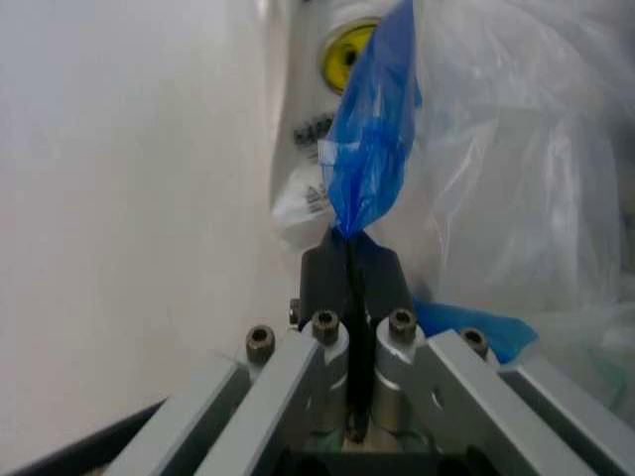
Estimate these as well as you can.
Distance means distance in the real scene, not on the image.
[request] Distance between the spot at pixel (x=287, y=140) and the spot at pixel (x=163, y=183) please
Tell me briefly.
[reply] 0.169 m
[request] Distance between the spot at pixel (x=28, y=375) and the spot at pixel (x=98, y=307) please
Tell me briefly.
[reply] 0.124 m
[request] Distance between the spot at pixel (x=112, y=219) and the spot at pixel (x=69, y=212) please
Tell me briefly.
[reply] 0.047 m
